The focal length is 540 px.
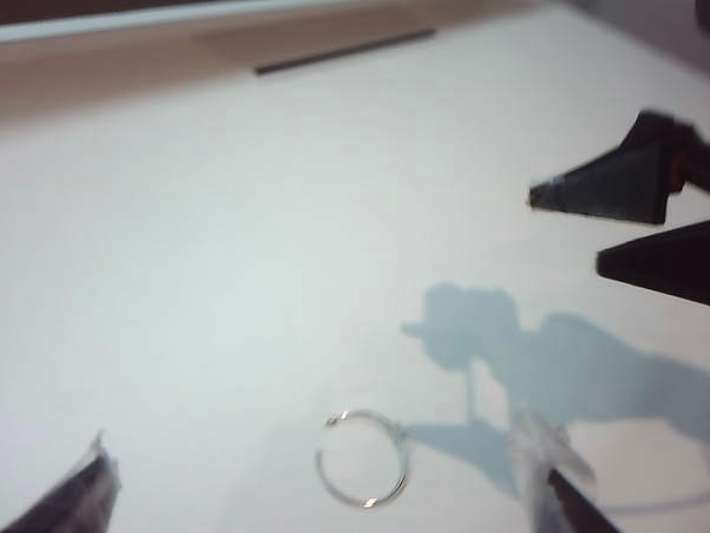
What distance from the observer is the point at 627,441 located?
1.244 feet

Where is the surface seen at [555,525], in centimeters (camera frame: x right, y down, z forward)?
(3.0, 3.8, 8.0)

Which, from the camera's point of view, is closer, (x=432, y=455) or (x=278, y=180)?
(x=432, y=455)

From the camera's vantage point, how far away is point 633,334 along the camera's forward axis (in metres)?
0.462

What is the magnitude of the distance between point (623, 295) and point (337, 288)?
278mm

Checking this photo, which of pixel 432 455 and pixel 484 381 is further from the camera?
pixel 484 381

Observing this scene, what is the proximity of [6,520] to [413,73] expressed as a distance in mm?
647

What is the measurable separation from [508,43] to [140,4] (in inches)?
23.13

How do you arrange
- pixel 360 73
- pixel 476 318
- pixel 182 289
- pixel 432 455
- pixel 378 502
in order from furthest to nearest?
pixel 360 73, pixel 476 318, pixel 182 289, pixel 432 455, pixel 378 502

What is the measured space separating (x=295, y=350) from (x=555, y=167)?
43.5 cm

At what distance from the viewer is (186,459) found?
0.975 feet

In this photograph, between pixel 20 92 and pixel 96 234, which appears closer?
pixel 96 234

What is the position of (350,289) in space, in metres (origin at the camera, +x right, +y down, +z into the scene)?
(-0.004, 0.018, 0.417)

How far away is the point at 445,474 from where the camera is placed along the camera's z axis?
0.327 meters

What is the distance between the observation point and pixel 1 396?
0.973ft

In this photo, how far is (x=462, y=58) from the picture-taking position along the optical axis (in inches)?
31.57

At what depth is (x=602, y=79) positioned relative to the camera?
2.972 feet

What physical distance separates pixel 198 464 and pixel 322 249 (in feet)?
0.647

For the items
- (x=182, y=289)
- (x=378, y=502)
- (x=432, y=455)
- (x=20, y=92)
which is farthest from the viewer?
(x=20, y=92)

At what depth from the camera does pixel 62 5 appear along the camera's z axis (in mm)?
530

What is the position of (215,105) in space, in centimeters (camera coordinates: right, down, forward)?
(-14.0, -16.2, 54.7)

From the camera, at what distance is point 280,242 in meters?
0.434

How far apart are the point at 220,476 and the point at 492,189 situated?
40.5cm
